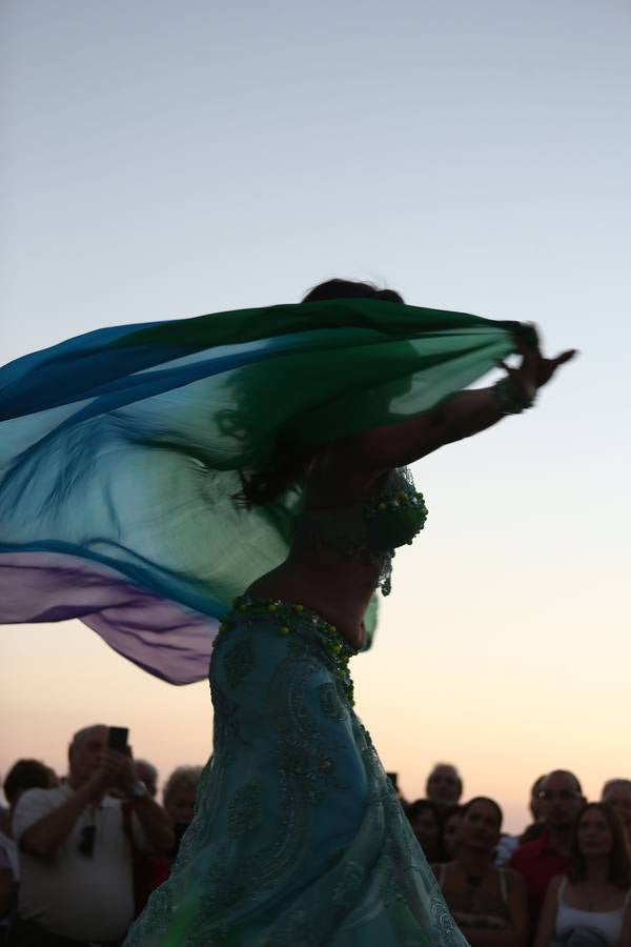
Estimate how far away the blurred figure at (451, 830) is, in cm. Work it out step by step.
Edge pixels: (456, 807), (446, 861)
Physical span ≈ 27.2 cm
Span in the image = √((456 - 446)² + (861 - 807)²) = 55 px
Focal length ≈ 1340 px
Distance = focal length · physical span / span in the image = 1340 · 27.2 / 55 = 662.7 cm
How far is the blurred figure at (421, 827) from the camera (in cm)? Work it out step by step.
Edge pixels: (412, 802), (438, 860)
Physical span ≈ 31.9 cm
Span in the image = √((438 - 412)² + (860 - 802)²) = 64 px
Distance = focal length · physical span / span in the image = 1340 · 31.9 / 64 = 667.9 cm
